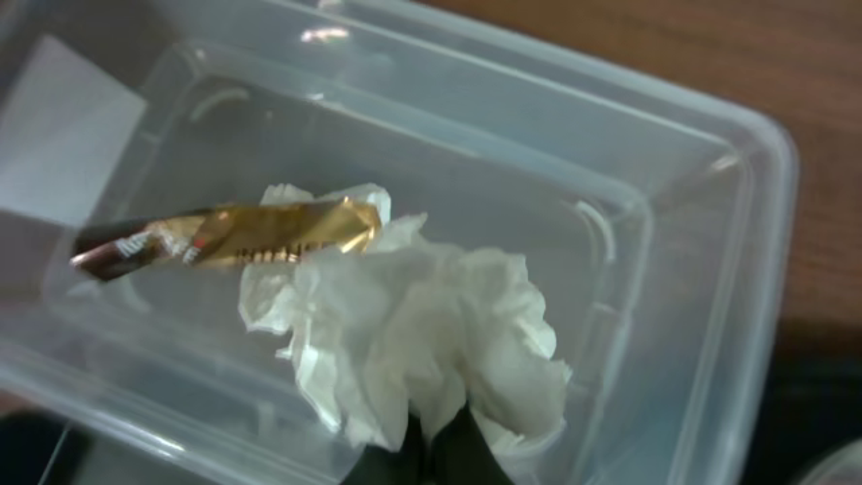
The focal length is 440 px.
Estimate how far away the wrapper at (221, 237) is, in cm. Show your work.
True size ~ 16.2 cm
Edges: (73, 253), (380, 221)
Apparent size = sqrt((380 - 73)**2 + (253 - 221)**2) = 309 px
Distance from the camera = focal length * true size / apparent size = 440 * 16.2 / 309 = 23.1 cm
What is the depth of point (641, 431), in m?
0.238
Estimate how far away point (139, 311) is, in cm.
26.0
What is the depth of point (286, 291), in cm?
22.3
